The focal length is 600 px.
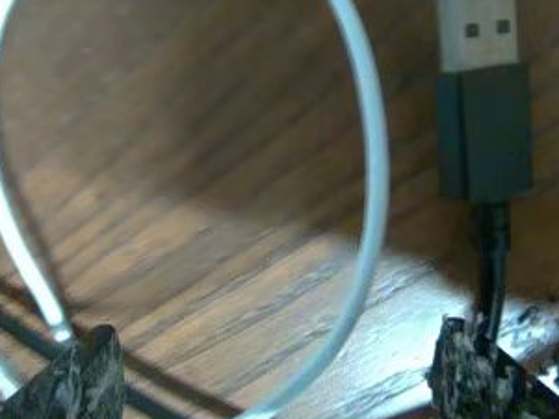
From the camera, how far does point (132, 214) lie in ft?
0.432

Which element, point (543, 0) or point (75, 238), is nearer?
point (543, 0)

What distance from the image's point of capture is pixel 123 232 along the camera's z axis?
0.438 ft

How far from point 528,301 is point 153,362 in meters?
0.082

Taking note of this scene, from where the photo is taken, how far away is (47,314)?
0.474ft

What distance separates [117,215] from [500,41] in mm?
85

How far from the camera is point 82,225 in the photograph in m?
0.137

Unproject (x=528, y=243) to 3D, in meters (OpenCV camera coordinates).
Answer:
(0.044, 0.006, 0.108)

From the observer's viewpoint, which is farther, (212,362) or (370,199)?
(212,362)

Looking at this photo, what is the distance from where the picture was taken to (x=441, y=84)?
96 millimetres

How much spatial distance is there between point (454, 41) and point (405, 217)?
34 mm

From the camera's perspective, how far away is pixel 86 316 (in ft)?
0.468

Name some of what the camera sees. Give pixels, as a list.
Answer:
- white cable (376, 136)
- black cable (487, 128)

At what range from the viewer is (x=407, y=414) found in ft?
0.405

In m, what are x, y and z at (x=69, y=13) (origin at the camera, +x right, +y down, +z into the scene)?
(-0.045, -0.042, 0.124)

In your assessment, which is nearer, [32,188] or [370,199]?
[370,199]

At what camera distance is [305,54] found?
4.38 inches

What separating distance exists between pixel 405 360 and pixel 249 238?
0.039m
